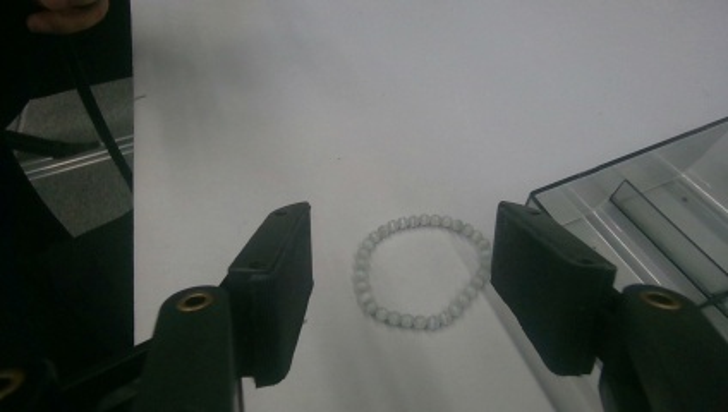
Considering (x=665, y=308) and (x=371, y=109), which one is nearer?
(x=665, y=308)

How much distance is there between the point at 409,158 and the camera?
0.227 m

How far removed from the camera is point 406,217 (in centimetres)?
20.3

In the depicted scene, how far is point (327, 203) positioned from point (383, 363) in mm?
90

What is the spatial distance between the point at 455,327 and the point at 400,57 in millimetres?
208

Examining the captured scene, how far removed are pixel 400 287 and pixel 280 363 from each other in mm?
113

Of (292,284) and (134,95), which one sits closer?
(292,284)

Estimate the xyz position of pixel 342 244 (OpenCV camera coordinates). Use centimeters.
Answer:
(-1.1, 2.0, 19.5)

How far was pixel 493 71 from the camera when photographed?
0.901 ft

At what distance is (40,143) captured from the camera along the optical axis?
122.3 cm

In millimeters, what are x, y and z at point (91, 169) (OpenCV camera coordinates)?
(-909, -122, 1239)

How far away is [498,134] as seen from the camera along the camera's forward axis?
23.7cm

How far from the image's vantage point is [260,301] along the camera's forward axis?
68 millimetres

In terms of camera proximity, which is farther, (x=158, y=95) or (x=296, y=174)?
(x=158, y=95)

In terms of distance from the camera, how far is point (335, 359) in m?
0.162

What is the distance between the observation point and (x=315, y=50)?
0.976ft

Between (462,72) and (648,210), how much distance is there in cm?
15.2
